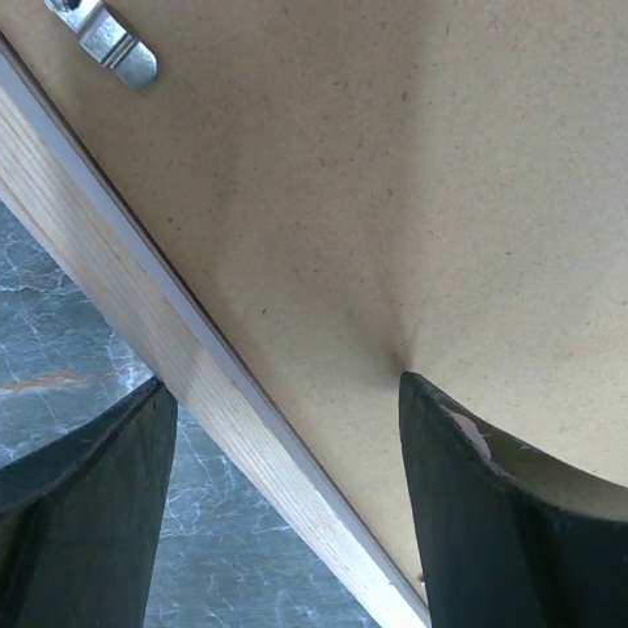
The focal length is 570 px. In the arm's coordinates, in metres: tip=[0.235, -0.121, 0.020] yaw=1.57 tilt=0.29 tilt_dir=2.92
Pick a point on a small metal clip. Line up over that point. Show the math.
Small metal clip: pixel (106, 39)
Where the gripper would land: (285, 377)
Offset right in the picture ≈ -0.032 m
Offset up in the picture ≈ 0.083 m
Picture right, in the arm's axes = (cos(yaw), sin(yaw)) = (cos(1.57), sin(1.57)) = (0.001, 1.000)
Picture up, in the arm's axes = (-sin(yaw), cos(yaw)) = (-1.000, 0.001)
Move = offset right * picture right + offset up * picture up = -0.032 * (0.001, 1.000) + 0.083 * (-1.000, 0.001) = (-0.083, -0.032) m
Target = tip + move = (0.235, -0.121) + (-0.083, -0.032) = (0.152, -0.153) m
Distance to move = sqrt((-0.083)^2 + (-0.032)^2) = 0.089 m
Lined up before the move (within 0.02 m)? 0.089 >= 0.02, so no
